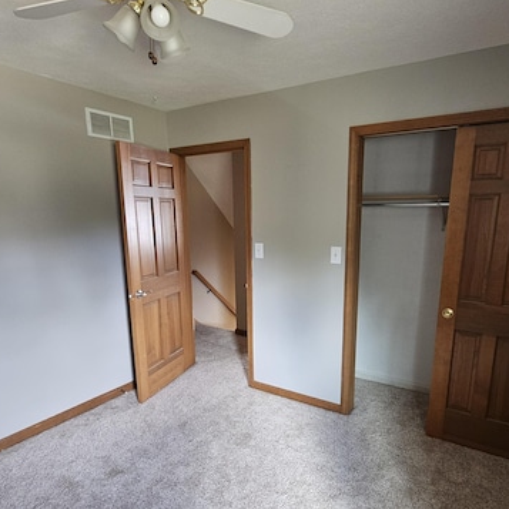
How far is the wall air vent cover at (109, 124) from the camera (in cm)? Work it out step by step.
Edge pixels: (85, 122), (134, 131)
True span ≈ 36.7 cm
Span in pixels = √((134 − 85)² + (131 − 122)²) = 50 px
Focal length ≈ 350 px
Depth = focal length × true span ÷ span in pixels = 350 × 36.7 ÷ 50 = 256.9 cm
